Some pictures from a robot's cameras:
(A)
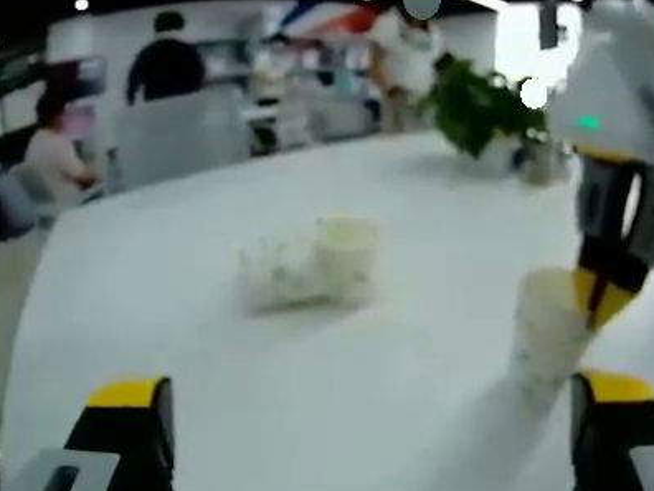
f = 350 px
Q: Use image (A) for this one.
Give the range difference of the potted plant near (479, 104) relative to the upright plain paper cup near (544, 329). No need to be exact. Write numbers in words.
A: Fifty centimetres
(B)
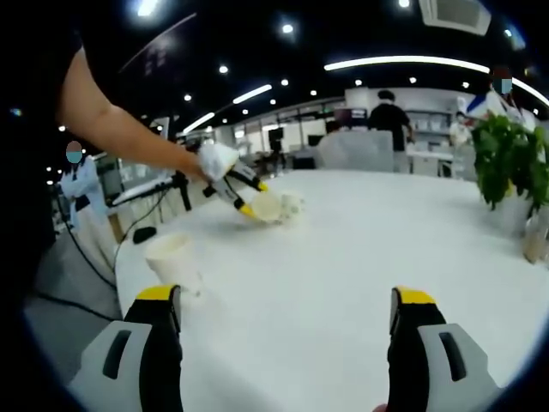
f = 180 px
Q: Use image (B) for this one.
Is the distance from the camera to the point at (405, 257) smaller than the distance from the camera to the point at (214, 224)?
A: Yes
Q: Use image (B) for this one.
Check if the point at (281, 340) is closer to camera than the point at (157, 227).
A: Yes
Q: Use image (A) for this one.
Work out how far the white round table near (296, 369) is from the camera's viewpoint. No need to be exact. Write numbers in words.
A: Thirty-two centimetres
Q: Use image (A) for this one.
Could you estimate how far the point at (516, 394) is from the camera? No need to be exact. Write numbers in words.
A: Twenty-six centimetres
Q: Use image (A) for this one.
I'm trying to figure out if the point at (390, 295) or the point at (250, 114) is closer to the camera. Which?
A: The point at (390, 295)
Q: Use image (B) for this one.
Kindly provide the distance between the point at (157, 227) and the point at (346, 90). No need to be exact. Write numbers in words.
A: Five hundred fifty-seven centimetres
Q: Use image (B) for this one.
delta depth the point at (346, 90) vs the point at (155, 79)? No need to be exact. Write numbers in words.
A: Two hundred two centimetres
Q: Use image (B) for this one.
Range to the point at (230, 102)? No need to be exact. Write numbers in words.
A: Four hundred fifty-nine centimetres
